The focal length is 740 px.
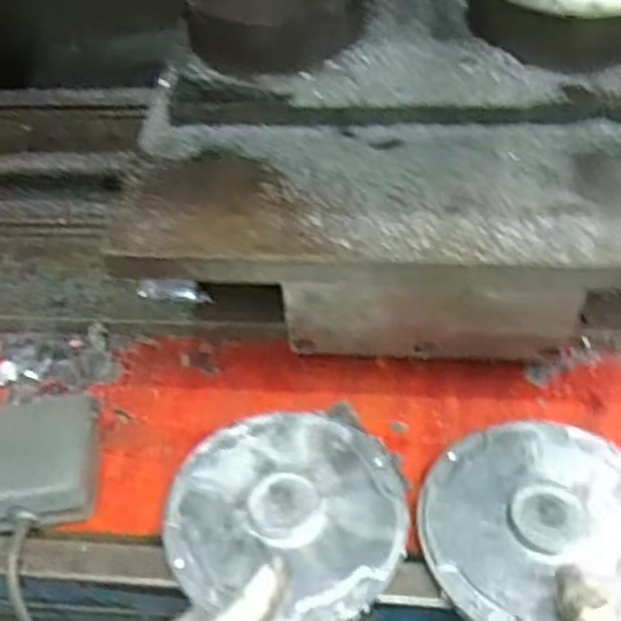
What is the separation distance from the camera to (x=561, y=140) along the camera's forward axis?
408 mm

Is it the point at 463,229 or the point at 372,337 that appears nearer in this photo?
the point at 463,229

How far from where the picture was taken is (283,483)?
0.43 metres

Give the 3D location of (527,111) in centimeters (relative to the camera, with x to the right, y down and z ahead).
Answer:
(12.0, -11.0, 41.1)

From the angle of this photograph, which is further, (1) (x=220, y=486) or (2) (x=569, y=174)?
(1) (x=220, y=486)

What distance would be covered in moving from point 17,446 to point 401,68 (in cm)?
32.5

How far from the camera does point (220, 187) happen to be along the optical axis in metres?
0.40

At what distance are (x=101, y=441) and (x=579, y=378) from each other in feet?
1.05

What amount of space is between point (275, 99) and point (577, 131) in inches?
6.70

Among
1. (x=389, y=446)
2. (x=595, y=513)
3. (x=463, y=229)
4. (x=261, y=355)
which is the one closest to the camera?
(x=463, y=229)

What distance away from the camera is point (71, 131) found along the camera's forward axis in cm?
63.9

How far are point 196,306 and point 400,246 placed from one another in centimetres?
21.7

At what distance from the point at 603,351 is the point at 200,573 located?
0.998 ft

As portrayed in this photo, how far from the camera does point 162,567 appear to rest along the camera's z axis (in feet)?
1.40

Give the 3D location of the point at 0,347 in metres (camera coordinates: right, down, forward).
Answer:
(-0.232, 0.027, 0.547)

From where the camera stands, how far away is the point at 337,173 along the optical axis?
1.325 feet

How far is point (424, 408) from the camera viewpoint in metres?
0.49

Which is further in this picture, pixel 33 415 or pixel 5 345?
pixel 5 345

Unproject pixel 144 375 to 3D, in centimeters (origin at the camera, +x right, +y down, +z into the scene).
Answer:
(-11.9, 4.6, 52.6)

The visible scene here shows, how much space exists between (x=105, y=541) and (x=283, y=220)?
0.22 meters

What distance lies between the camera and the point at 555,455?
0.45 meters

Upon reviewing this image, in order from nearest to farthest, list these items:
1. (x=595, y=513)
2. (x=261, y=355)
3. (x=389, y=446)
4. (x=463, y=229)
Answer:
1. (x=463, y=229)
2. (x=595, y=513)
3. (x=389, y=446)
4. (x=261, y=355)

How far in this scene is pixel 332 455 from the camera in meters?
0.46
